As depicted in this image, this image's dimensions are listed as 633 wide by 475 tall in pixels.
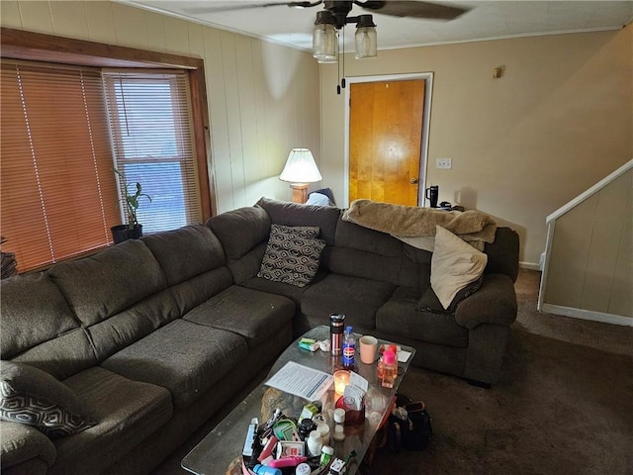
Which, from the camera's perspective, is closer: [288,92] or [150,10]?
[150,10]

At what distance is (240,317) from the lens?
8.13 ft

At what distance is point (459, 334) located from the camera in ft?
7.79

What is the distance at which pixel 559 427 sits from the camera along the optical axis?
6.87 ft

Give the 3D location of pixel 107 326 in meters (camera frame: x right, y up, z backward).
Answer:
(-1.15, -0.49, -2.18)

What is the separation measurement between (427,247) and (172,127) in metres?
2.31

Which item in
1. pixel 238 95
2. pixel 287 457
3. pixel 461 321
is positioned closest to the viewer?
pixel 287 457

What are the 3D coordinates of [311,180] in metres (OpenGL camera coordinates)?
(-0.06, 0.58, -4.01)

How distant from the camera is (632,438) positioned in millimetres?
2004

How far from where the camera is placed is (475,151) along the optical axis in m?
4.25

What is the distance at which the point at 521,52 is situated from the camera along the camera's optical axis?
3.82 m

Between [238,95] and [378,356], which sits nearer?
[378,356]

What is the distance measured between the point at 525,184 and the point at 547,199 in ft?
0.84

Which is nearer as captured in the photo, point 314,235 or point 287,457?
point 287,457

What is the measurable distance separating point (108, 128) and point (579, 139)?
4.21 m

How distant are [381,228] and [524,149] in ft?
6.93

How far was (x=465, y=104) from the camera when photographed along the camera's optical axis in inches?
164

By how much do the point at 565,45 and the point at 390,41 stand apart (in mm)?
1610

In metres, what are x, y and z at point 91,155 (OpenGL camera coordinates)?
(-1.70, 0.61, -2.97)

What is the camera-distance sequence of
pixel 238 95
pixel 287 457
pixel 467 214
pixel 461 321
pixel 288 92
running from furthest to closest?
pixel 288 92, pixel 238 95, pixel 467 214, pixel 461 321, pixel 287 457

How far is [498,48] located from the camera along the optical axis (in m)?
3.90

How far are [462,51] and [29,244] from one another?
4185 millimetres

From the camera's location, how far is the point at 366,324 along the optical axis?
2654 millimetres
